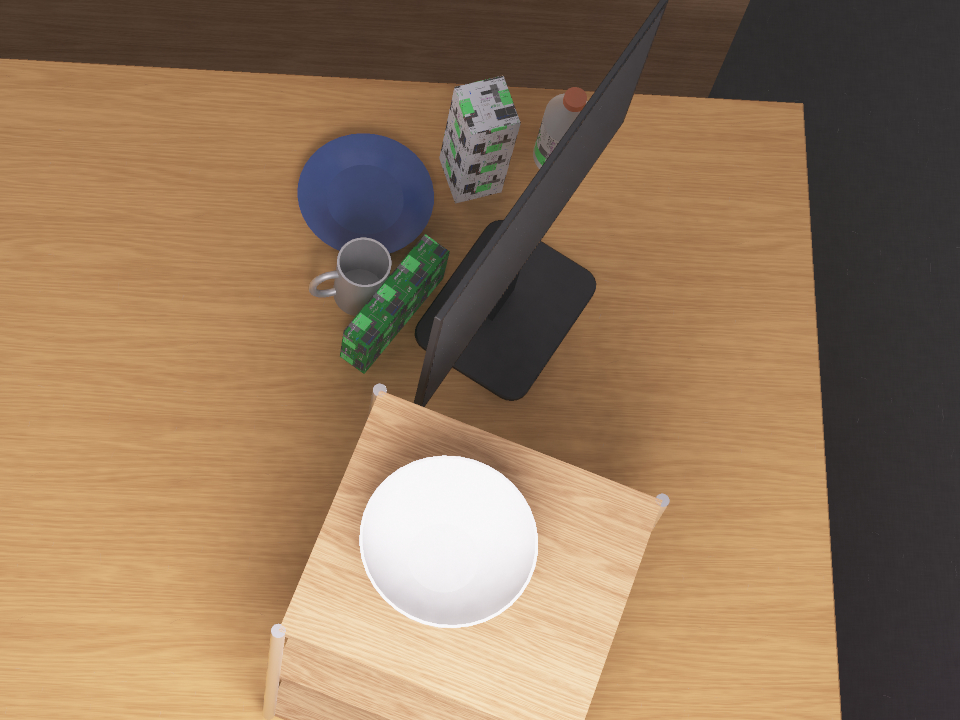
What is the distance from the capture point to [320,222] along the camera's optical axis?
9.600ft

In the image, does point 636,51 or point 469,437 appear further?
point 636,51

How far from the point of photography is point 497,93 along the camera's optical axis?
281.5 centimetres

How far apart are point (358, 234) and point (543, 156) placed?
0.891ft

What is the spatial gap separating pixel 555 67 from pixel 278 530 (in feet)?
4.02

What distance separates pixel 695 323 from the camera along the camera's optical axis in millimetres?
2948

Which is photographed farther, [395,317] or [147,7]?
[147,7]

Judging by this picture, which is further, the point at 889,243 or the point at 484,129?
the point at 889,243

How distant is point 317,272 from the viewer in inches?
114.67

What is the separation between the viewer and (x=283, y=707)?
267.8 cm

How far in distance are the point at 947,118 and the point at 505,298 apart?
4.167ft

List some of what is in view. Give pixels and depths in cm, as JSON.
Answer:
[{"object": "plate", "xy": [365, 192], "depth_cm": 296.0}]

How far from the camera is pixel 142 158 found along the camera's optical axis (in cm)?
294.5

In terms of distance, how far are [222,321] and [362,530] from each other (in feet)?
2.10

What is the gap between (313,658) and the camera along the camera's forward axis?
8.248 ft

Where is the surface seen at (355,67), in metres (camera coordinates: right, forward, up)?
(-0.208, 3.702, 0.490)

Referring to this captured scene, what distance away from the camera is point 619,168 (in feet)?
9.92

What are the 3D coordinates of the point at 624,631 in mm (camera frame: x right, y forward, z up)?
(182, 2777, -341)
